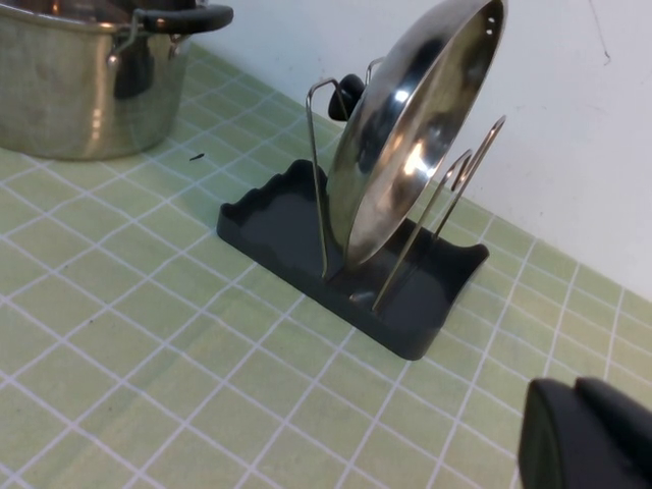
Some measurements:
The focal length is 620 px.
[request] Of the point at <313, 333> and the point at <542, 285>, which is a longer way from the camera?
[reply] the point at <542, 285>
[request] I'd like the distance from the camera to the point at <596, 473>.
[reply] 83 millimetres
[request] What's the distance from my viewpoint to the point at <575, 360>?
[reply] 514 millimetres
[request] How distant is the point at <542, 285> from the point at <310, 253>?
[reply] 227 millimetres
